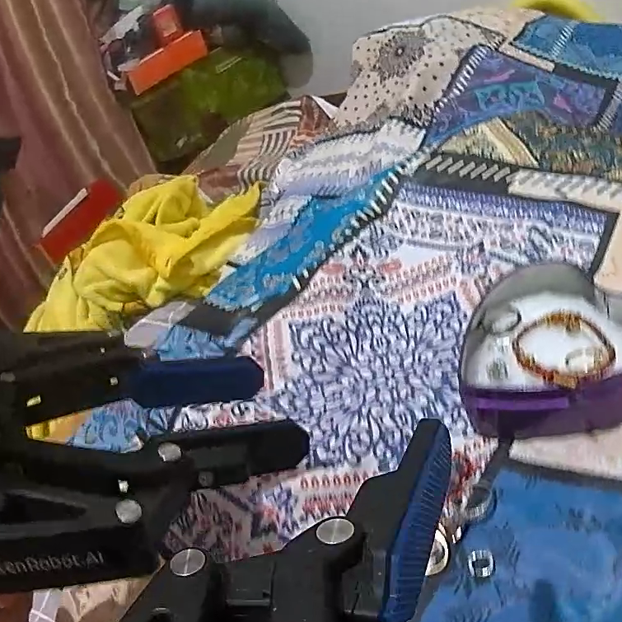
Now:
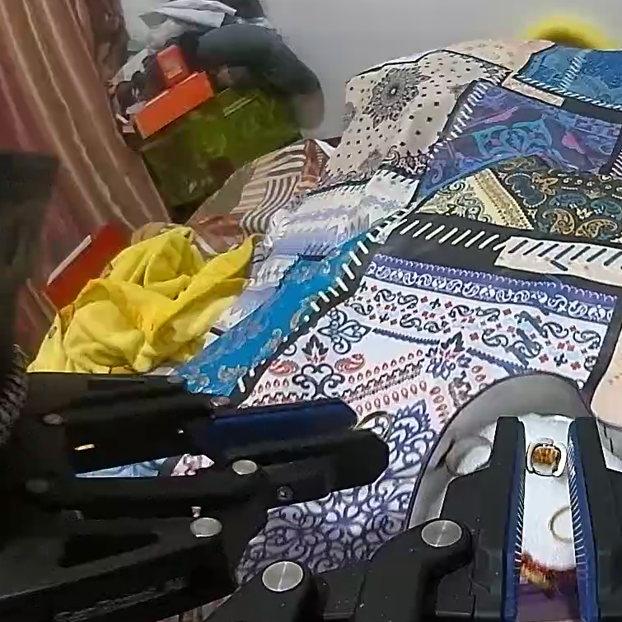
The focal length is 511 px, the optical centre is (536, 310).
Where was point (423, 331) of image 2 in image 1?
[449, 241]
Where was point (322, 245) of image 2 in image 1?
[335, 187]
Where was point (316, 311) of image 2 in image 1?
[356, 226]
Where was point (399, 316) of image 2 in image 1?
[429, 230]
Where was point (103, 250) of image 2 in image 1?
[100, 202]
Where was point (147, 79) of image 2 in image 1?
[140, 37]
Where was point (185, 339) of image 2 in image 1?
[201, 273]
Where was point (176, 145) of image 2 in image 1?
[168, 102]
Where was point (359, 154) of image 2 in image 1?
[367, 107]
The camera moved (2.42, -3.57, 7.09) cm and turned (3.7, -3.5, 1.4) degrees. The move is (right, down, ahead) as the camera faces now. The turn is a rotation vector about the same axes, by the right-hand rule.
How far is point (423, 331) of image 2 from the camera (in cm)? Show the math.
Match in image 1: (449, 241)
Lens distortion: small
Without the rotation = (449, 241) rotated by (-3.7, 3.5, -1.4) degrees = (480, 277)
Shift in x = 480 - 423 = 57 px
Pixels from centre = 480 - 536 = -56 px
Depth = (focal length * move right - pixels from centre * move ahead) / shift = (511 * 2.42 - (-56) * 7.09) / 57 = (1236.62 - (-397.04)) / 57 = 1633.66 / 57 = 28.7 cm
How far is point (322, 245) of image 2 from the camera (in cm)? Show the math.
Match in image 1: (335, 187)
Lens distortion: too large to triangulate
Depth by eye ~ 53.3 cm
